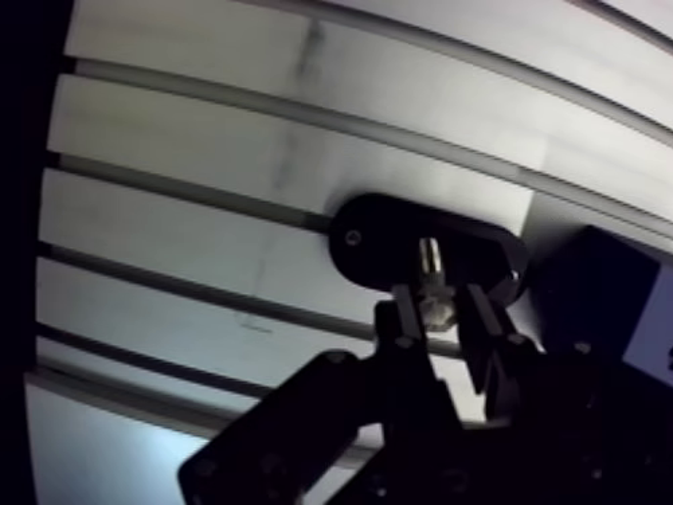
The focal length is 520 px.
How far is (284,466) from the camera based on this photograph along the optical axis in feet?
0.32

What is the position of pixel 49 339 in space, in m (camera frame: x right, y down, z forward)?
(-0.169, 0.050, 0.266)

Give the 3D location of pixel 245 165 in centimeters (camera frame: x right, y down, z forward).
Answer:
(-4.4, -4.1, 24.1)

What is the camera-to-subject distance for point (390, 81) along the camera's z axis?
23.2cm

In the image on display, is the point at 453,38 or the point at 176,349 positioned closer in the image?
the point at 453,38

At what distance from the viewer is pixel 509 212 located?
0.824ft

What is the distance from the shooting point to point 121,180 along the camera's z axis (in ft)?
0.81

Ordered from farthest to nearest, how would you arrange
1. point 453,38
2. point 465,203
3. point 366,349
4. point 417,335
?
point 366,349, point 465,203, point 453,38, point 417,335

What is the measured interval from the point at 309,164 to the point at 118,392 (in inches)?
6.73

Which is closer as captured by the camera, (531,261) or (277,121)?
(277,121)

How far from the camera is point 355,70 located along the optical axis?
9.04 inches

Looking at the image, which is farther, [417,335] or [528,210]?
[528,210]

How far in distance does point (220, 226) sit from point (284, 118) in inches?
2.39

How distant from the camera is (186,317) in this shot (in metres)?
0.26

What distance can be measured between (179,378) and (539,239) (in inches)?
8.28

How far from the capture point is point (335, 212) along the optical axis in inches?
9.78

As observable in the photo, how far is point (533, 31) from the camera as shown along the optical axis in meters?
0.23

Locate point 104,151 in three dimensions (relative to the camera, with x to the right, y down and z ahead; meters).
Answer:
(-0.116, -0.051, 0.236)

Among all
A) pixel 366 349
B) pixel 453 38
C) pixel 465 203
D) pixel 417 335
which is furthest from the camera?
pixel 366 349

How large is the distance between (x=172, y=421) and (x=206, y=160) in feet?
0.48

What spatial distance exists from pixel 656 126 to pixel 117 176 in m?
0.29

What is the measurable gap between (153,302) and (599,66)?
0.27 metres

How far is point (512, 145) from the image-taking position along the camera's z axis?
0.791 ft
